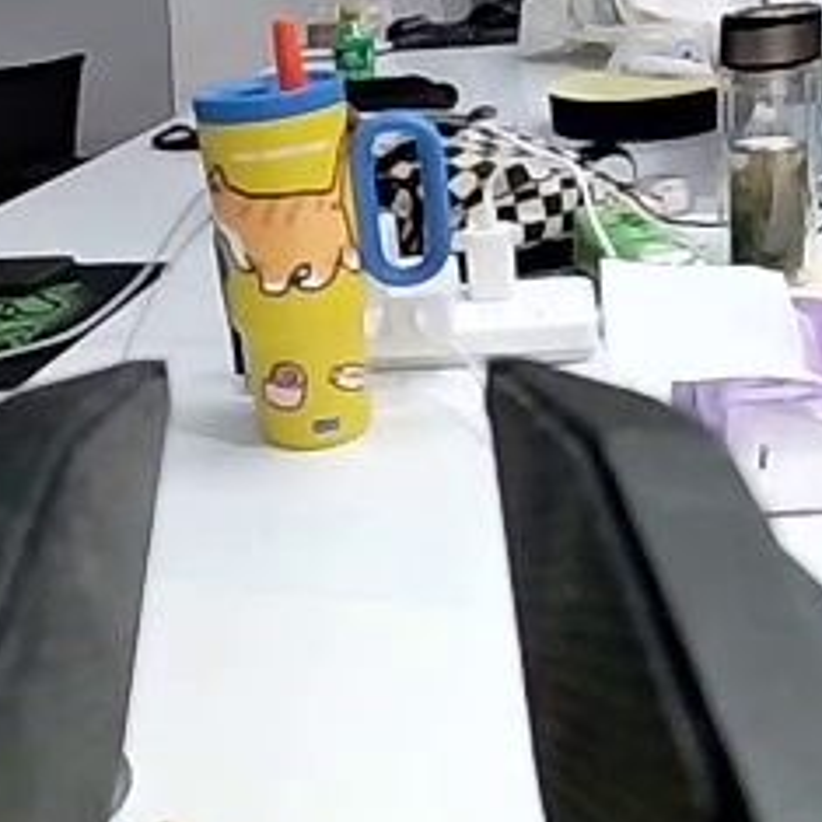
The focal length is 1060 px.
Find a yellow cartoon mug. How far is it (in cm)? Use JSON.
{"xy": [292, 180], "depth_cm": 55.3}
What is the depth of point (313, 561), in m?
0.51
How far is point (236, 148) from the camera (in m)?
0.55
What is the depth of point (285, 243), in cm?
56.6
